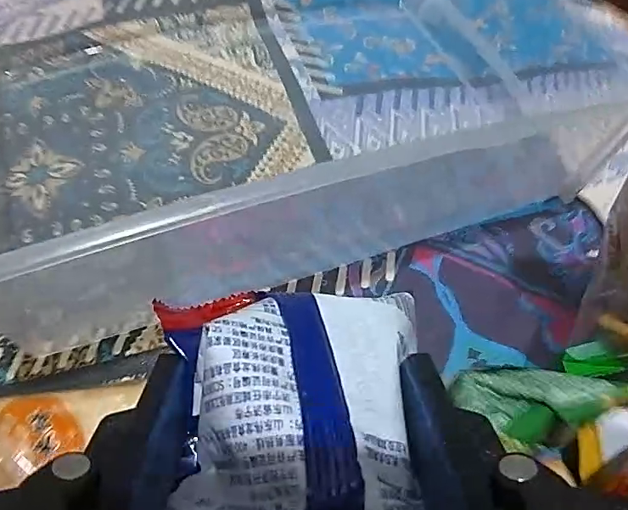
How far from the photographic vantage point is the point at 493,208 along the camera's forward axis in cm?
20.5

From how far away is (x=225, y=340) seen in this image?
10.4 centimetres

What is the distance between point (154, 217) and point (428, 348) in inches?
4.28

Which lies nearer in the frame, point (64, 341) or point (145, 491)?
point (145, 491)

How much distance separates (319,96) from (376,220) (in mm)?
94

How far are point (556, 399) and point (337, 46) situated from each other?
203 millimetres

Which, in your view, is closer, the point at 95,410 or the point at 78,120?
the point at 95,410

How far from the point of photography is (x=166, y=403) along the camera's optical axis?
93 mm

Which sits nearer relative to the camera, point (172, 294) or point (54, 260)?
point (54, 260)

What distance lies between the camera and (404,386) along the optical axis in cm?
10.6

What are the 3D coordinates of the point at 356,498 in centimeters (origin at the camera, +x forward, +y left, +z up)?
(8.5, -0.8, -4.3)

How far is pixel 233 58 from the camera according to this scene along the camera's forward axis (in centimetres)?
23.7

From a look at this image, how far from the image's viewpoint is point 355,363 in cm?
10.8

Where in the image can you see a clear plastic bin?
(212,214)

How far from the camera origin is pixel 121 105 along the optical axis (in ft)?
0.703

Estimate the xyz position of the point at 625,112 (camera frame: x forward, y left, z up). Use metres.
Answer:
(0.169, -0.120, 0.053)

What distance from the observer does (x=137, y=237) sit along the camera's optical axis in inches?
4.55

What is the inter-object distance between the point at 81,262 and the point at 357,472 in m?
0.078
